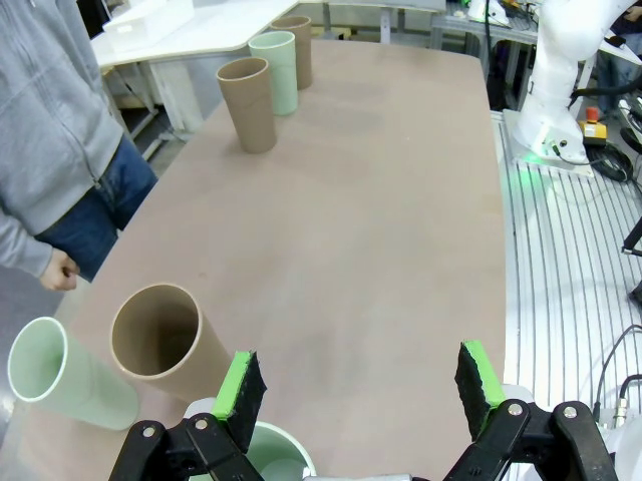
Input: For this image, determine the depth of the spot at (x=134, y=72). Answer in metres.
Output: about 2.36 metres
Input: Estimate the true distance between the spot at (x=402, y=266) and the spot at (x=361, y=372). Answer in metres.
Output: about 0.16 metres
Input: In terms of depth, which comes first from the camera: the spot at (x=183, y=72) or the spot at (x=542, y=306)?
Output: the spot at (x=542, y=306)
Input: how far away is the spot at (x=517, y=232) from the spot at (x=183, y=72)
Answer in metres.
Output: about 2.09 metres
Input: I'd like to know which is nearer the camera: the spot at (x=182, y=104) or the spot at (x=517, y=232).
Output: the spot at (x=517, y=232)
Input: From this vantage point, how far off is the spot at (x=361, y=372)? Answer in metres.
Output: about 0.39 metres
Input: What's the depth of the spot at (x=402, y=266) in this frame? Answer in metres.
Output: about 0.48 metres
